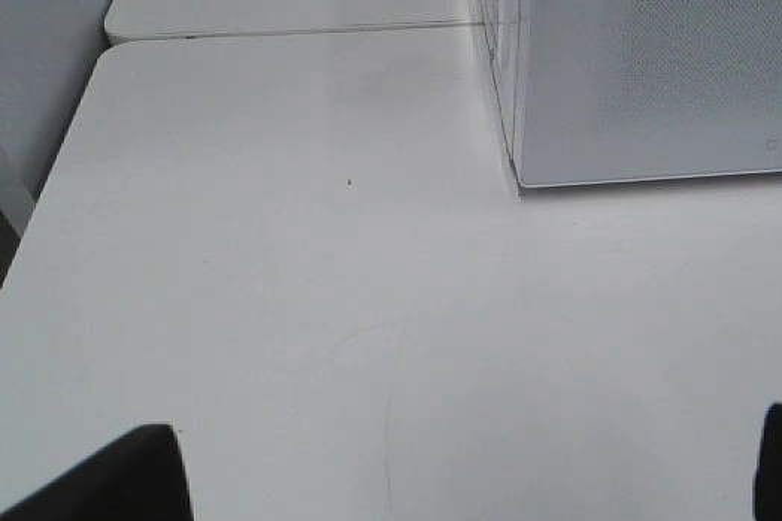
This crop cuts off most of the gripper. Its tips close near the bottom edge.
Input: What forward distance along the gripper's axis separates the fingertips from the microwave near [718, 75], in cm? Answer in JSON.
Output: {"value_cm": 39.1}
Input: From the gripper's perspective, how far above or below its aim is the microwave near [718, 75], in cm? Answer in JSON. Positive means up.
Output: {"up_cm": 5.4}
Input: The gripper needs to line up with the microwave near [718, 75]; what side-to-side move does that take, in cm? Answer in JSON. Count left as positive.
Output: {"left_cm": -16.0}
